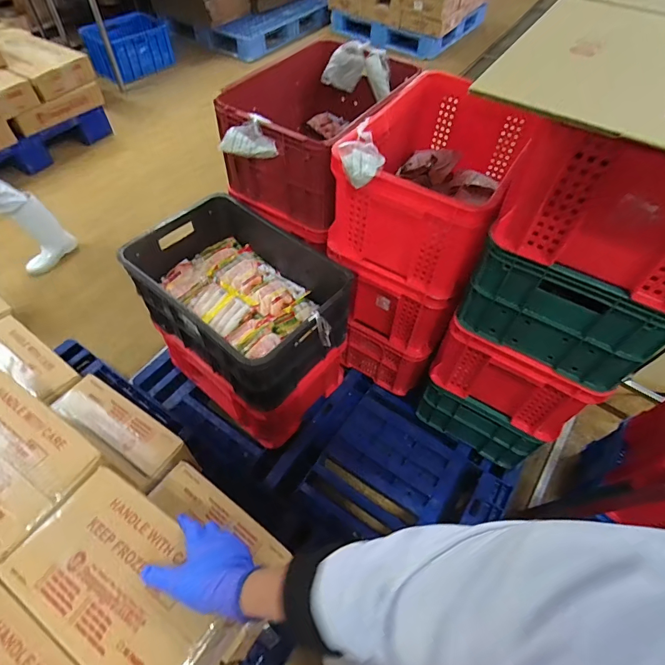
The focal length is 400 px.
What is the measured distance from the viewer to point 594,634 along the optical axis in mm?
148

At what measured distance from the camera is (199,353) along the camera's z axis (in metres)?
1.072

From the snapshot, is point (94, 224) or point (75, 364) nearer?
point (75, 364)

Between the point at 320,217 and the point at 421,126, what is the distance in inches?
16.71

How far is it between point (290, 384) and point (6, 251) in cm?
163.6

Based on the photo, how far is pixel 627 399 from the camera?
146.3 centimetres

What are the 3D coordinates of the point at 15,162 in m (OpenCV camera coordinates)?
(-1.671, -0.897, 2.114)

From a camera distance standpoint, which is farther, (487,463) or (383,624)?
(487,463)

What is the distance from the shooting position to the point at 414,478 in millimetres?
1181

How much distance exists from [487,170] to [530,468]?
3.222ft

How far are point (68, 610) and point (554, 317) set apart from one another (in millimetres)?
855

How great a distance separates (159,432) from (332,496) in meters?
0.591

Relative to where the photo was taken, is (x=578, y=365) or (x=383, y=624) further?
(x=578, y=365)

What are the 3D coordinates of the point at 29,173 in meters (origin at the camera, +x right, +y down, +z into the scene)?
(-1.661, -0.871, 2.196)

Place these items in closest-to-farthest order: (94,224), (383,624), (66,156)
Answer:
1. (383,624)
2. (94,224)
3. (66,156)

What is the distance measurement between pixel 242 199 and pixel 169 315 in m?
0.380

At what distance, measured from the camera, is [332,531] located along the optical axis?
110.5cm

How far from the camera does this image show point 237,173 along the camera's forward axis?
42.38 inches

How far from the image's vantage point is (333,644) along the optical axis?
342 millimetres

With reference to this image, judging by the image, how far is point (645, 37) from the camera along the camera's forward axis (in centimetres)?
66.8

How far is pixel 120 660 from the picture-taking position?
0.452 meters

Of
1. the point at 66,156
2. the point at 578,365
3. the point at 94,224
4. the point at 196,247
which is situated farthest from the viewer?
the point at 66,156

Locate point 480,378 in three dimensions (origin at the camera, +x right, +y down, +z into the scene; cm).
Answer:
(36.6, 11.3, 98.9)
